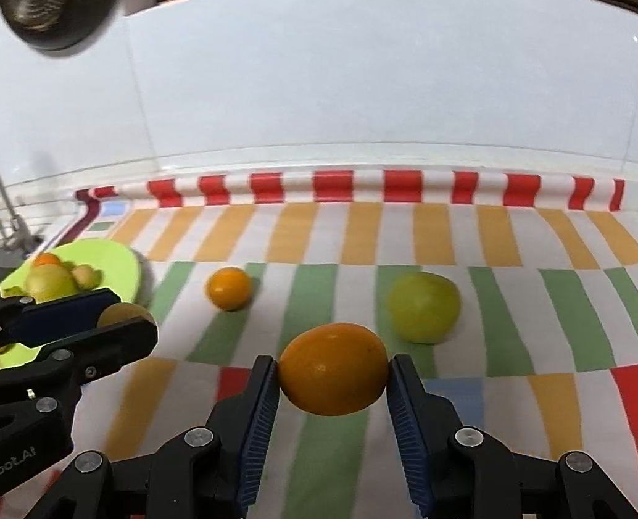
What's the range from the camera to the orange at [334, 377]? Reply in plain English.
About 107 millimeters from the camera.
What's the range from the camera to the striped cloth at [513, 332]? Reply in plain English.
About 251 millimeters from the camera.
What's the range from the camera to the point at [147, 342]? Reply in plain English.
About 148 millimeters from the camera.
What's the range from the camera to the point at [126, 178]? Reply in plain English.
About 452 millimeters from the camera.
What's the range from the camera to the point at [45, 220]? Reply in plain English.
About 495 millimeters from the camera.
